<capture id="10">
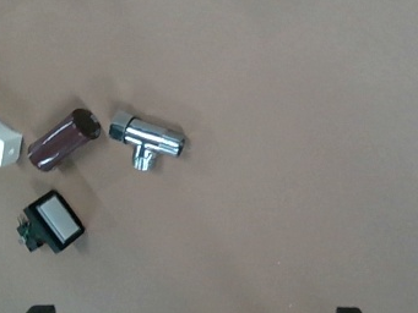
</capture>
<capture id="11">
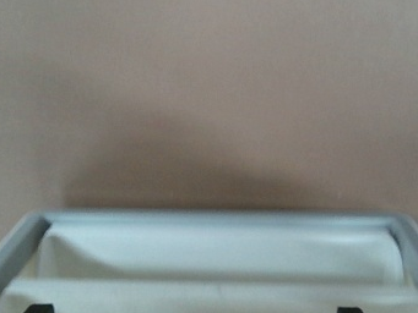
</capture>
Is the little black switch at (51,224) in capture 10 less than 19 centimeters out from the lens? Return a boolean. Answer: false
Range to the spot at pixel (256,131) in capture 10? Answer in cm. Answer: 36.3
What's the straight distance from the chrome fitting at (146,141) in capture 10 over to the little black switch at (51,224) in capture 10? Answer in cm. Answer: 12.6
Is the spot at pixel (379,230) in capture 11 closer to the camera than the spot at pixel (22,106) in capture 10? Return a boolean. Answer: true
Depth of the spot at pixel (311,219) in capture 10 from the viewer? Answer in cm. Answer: 37.4
